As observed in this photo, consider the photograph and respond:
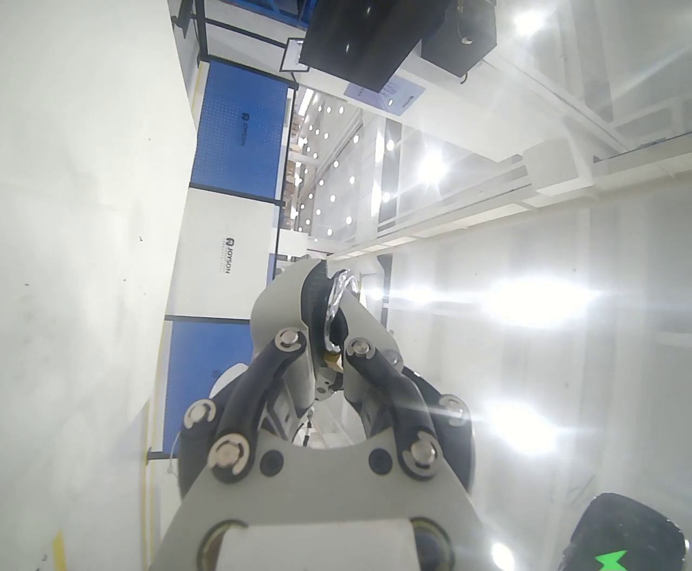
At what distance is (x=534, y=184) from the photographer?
4.320 metres

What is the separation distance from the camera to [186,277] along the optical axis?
111.99 inches

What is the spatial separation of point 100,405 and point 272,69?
12.723ft

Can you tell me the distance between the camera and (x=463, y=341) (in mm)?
6003

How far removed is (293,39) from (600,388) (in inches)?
263.11

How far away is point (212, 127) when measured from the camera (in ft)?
9.337

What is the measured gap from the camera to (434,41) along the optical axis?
2709 mm

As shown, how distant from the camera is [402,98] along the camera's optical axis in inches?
127.95

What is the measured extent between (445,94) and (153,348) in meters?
4.033

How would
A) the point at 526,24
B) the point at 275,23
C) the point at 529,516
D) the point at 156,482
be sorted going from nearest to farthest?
1. the point at 275,23
2. the point at 156,482
3. the point at 526,24
4. the point at 529,516

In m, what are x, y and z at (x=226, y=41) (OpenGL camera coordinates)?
(-1.201, 2.667, -2.659)

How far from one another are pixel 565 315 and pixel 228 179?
19.997ft

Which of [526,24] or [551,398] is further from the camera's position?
[551,398]

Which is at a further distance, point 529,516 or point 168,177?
point 529,516

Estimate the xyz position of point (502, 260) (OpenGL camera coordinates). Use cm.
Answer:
(367.2, 53.8, -561.6)

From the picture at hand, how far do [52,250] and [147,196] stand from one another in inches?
8.49

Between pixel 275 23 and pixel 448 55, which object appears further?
pixel 448 55

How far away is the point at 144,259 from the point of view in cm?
39.1

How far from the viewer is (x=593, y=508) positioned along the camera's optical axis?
0.395m

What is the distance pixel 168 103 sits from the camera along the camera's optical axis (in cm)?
37.1

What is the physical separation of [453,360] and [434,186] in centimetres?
427.9

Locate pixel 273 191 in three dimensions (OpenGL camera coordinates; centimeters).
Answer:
(-75.1, 112.4, -307.3)

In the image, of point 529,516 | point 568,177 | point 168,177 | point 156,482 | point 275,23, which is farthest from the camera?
point 529,516
